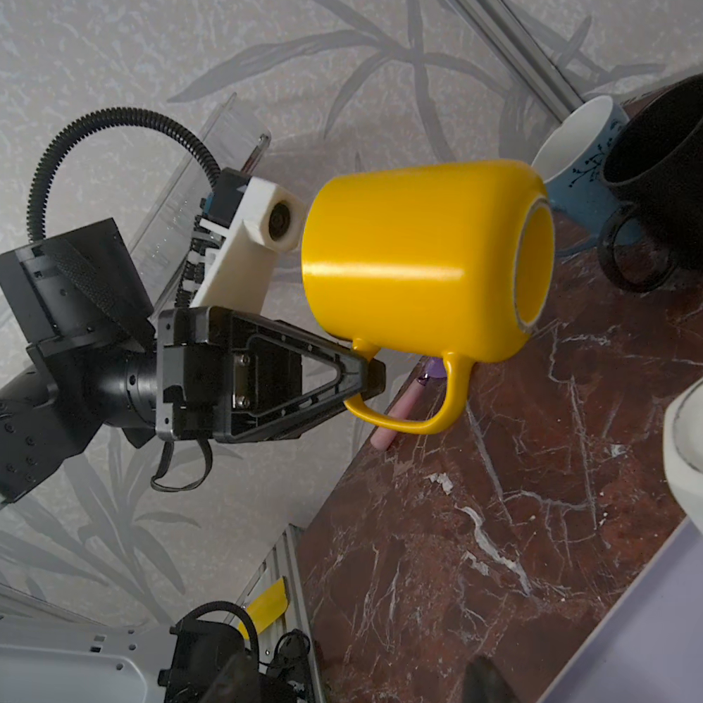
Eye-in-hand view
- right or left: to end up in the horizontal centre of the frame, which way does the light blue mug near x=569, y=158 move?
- Left
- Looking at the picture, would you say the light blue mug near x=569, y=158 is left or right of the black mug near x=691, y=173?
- Left
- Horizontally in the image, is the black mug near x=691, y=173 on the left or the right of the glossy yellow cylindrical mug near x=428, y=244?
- Right
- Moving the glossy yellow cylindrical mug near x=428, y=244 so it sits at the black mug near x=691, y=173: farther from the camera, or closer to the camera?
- Farther
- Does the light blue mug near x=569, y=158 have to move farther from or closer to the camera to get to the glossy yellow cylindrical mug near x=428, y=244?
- Closer
